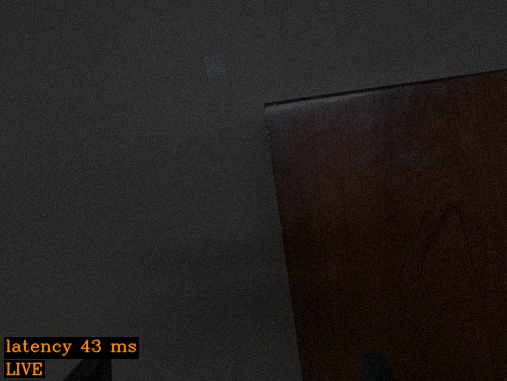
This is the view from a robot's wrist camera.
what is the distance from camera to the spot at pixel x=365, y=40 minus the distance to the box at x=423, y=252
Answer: about 17.9 cm
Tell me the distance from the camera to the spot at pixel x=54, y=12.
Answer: about 56.8 cm
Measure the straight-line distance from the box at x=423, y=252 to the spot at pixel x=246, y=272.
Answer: about 28.2 cm
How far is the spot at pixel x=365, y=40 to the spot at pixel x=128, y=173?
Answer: about 36.8 cm
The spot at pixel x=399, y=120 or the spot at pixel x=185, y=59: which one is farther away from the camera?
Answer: the spot at pixel x=185, y=59
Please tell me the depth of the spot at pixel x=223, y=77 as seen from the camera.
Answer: about 57.2 cm
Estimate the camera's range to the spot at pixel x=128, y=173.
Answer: about 59.1 cm
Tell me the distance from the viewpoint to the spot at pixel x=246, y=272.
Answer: about 60.3 cm
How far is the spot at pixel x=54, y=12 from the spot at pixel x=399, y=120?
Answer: about 47.3 cm
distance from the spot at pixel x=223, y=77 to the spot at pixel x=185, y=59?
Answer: about 5.5 cm
